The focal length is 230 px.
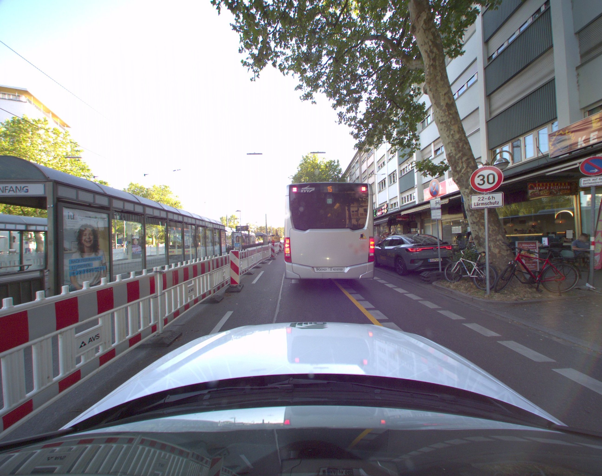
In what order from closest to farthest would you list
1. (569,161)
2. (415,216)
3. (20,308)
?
1. (20,308)
2. (569,161)
3. (415,216)

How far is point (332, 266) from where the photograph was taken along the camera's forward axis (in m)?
6.22

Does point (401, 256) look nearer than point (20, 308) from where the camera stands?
No

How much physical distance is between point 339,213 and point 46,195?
20.5 feet

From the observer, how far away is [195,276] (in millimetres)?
4697

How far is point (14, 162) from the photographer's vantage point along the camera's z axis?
14.2 feet

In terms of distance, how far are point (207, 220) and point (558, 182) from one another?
16.0 meters

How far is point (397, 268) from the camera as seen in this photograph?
915cm

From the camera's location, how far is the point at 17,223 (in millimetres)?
11014

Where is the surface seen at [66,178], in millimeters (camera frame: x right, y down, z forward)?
(-5165, -1238, 4871)

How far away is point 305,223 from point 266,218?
5427cm

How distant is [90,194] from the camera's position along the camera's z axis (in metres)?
5.19

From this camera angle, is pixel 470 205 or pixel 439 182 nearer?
pixel 470 205

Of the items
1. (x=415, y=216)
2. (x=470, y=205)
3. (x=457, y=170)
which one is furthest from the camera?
(x=415, y=216)

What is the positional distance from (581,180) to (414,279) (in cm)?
716

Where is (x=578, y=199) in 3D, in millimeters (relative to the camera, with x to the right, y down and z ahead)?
(10008, -1328, 8258)

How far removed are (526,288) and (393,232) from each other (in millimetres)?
19173

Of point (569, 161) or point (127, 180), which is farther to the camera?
point (569, 161)

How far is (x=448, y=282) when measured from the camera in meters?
6.62

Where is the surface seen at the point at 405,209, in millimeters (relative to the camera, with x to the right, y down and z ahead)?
(7925, -2104, 17754)

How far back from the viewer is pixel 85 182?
5395 millimetres

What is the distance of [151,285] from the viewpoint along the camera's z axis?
3.28 m

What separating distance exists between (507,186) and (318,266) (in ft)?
32.0
